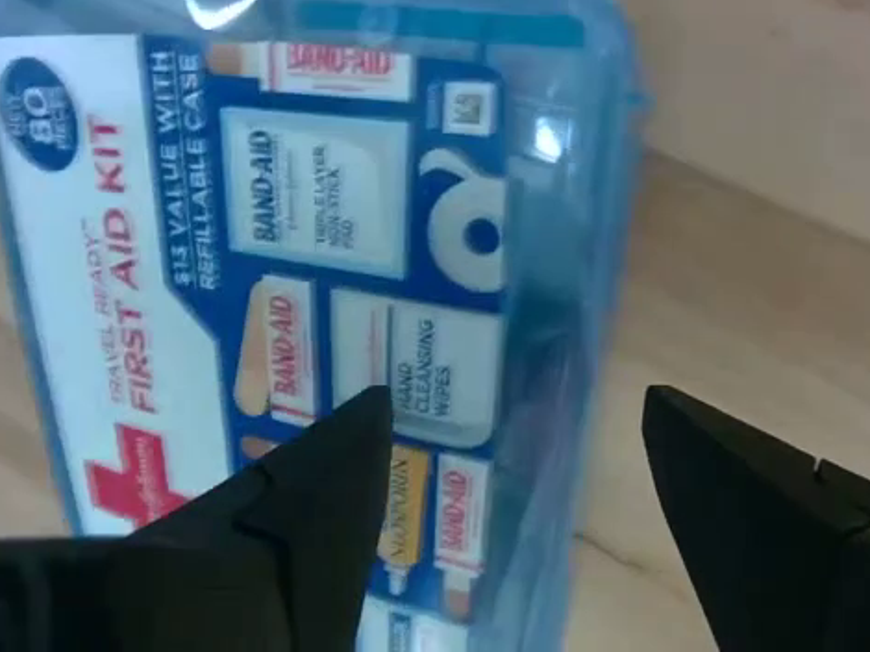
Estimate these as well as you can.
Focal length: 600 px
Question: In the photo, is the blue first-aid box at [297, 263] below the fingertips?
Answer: No.

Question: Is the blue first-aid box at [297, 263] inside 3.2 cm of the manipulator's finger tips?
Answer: No.

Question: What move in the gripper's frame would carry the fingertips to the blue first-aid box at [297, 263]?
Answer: Left 4.5 cm; up 2.5 cm; forward 1.5 cm.

